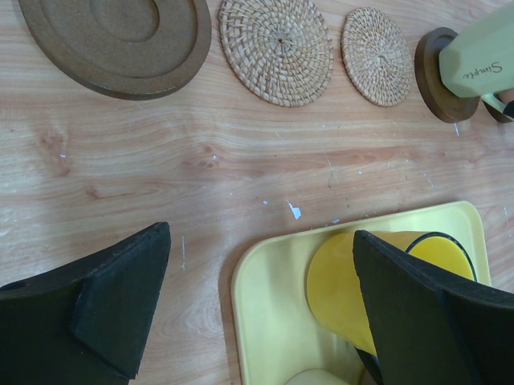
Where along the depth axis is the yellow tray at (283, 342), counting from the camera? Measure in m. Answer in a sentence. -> The distance from the camera to the yellow tray at (283, 342) comes out to 0.232m.
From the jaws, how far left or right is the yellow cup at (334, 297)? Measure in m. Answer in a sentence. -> With respect to the gripper tips, the lateral displacement of the yellow cup at (334, 297) is 0.050m to the right.
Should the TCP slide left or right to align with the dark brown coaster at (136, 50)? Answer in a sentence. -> Horizontally, the dark brown coaster at (136, 50) is offset from the gripper to the left.
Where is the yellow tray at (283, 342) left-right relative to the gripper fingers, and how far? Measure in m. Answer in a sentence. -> The lateral shift required before the jaws line up with the yellow tray at (283, 342) is 0.017m to the right.
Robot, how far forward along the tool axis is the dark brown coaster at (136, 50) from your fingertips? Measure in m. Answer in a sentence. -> The gripper's remaining advance to be level with the dark brown coaster at (136, 50) is 0.111m.
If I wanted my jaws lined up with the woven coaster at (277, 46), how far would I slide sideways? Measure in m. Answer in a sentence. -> In the left-right direction, the woven coaster at (277, 46) is displaced from the claw by 0.009m to the right.
